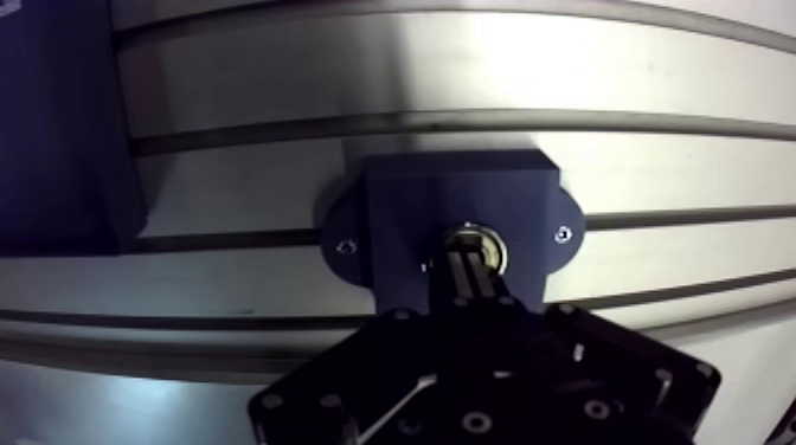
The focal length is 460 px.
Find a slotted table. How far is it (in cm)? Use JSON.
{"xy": [663, 105], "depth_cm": 17.3}
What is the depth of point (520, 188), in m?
0.17
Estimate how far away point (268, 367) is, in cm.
23.8
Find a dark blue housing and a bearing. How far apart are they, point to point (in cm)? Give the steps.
Dark blue housing: at (409, 207), depth: about 17.1 cm
Bearing: at (490, 246), depth: about 17.3 cm
Offset across the image: about 3.5 cm
Depth offset = 17.3 - 17.1 = 0.2 cm
Total distance = sqrt(offset across the image^2 + depth offset^2) = sqrt(3.5^2 + 0.2^2) = 3.5 cm
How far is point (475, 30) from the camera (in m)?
0.16
